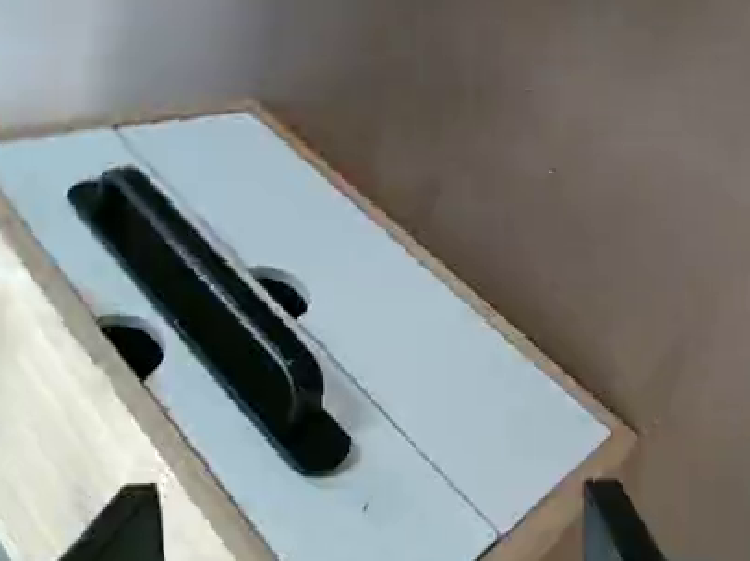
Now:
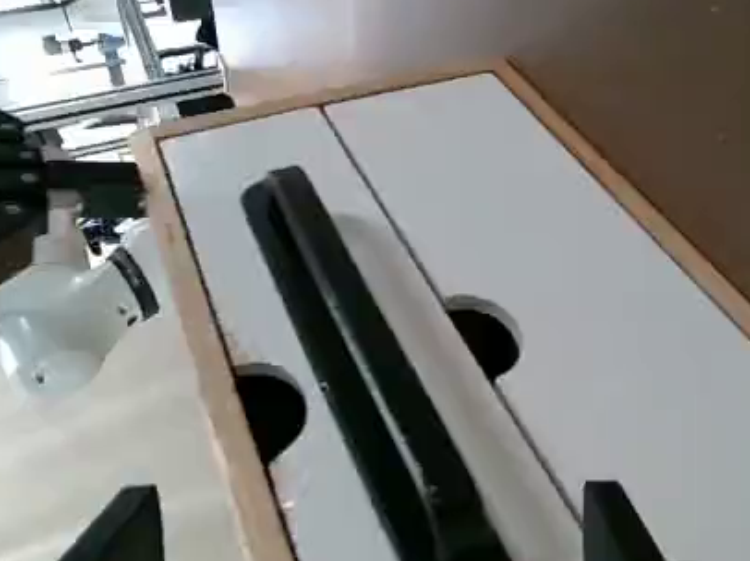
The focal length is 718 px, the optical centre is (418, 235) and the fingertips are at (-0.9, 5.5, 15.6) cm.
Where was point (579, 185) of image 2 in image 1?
[329, 195]
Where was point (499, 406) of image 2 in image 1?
[303, 334]
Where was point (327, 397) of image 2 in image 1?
[179, 331]
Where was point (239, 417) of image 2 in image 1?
[112, 349]
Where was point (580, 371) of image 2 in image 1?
[352, 312]
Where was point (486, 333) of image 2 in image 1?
[281, 293]
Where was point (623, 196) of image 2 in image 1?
[360, 203]
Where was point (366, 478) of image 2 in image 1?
[224, 380]
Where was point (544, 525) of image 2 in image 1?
[346, 399]
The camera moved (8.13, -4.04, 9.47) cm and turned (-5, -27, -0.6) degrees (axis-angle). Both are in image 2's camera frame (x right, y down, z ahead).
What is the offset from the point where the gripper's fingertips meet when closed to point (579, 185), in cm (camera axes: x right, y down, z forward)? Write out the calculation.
Same point in image 1: (329, 195)
Lens distortion: small
Without the rotation = (329, 195) rotated by (5, 27, 0.6) degrees = (680, 127)
Disparity in x = 680 − 579 = 101 px
Pixels from centre = 680 − 418 = 262 px
Depth = (focal length × move right − pixels from centre × move ahead) / disparity = (718 × 8.13 − 262 × 9.47) / 101 = (5837.34 − 2481.14) / 101 = 3356.2 / 101 = 33.2 cm
Right of the camera = (x − centre x) × depth / focal length = (579 − 418) × 33.2 / 718 = 7.4 cm
Down from the camera = (y − centre y) × depth / focal length = (185 − 235) × 33.2 / 718 = -2.3 cm
From the fingertips = (right, down, depth) − fingertips = (7.4, -2.3, 33.2) − (-0.9, 5.5, 15.6) = (8.3, -7.8, 17.6) cm
Would the fingertips close on that exact spot? no
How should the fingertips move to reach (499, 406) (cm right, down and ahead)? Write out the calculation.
Same point in image 1: (303, 334)
Lens distortion: small
Without the rotation = (303, 334) rotated by (5, 27, 0.6) degrees = (649, 273)
Disparity in x = 649 − 499 = 150 px
Pixels from centre = 649 − 418 = 231 px
Depth = (focal length × move right − pixels from centre × move ahead) / disparity = (718 × 8.13 − 231 × 9.47) / 150 = (5837.34 − 2187.57) / 150 = 3649.77 / 150 = 24.3 cm
Right of the camera = (x − centre x) × depth / focal length = (499 − 418) × 24.3 / 718 = 2.7 cm
Down from the camera = (y − centre y) × depth / focal length = (406 − 235) × 24.3 / 718 = 5.8 cm
From the fingertips = (right, down, depth) − fingertips = (2.7, 5.8, 24.3) − (-0.9, 5.5, 15.6) = (3.6, 0.3, 8.7) cm
Would the fingertips close on that exact spot? no
